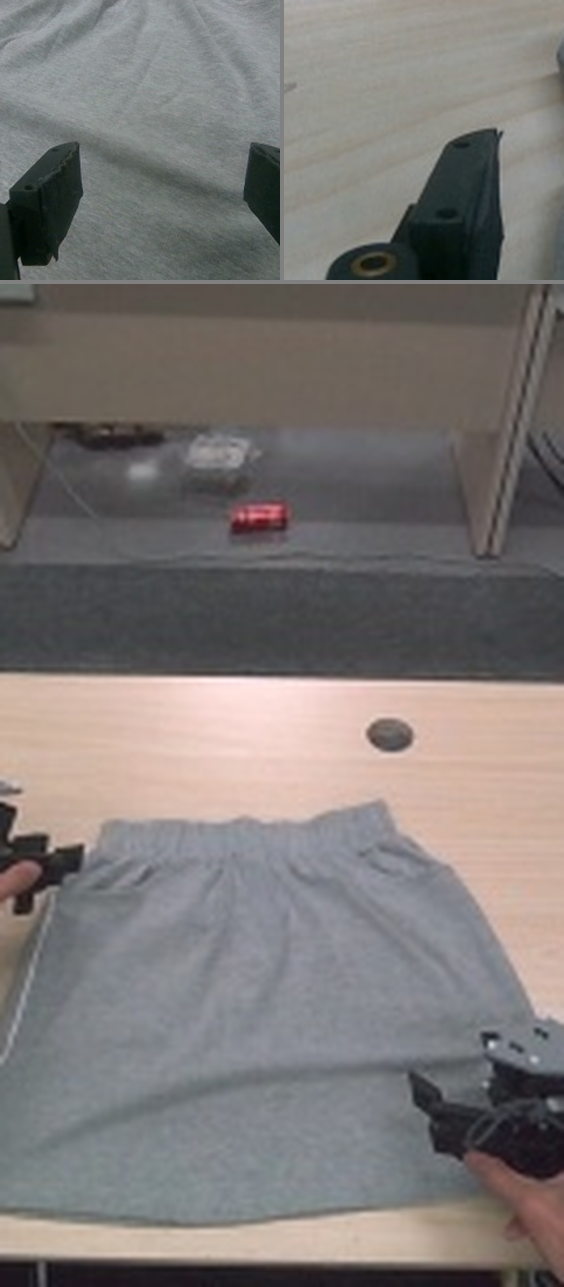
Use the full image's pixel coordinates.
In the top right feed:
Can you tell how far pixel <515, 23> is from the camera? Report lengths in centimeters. around 18.2 cm
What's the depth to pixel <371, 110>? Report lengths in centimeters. around 16.6 cm
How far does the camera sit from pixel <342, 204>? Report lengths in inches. around 6.0 in
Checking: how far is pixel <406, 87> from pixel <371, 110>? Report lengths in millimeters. around 13 mm
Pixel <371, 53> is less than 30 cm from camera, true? yes
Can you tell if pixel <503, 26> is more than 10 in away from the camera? no
